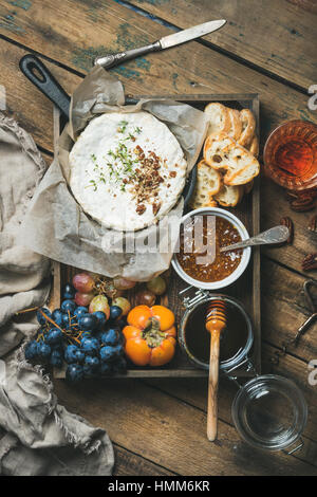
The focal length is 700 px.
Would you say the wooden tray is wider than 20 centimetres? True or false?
true
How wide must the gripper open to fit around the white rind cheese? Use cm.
15 centimetres
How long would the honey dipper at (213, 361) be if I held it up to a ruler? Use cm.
17 centimetres
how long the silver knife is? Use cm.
18 centimetres
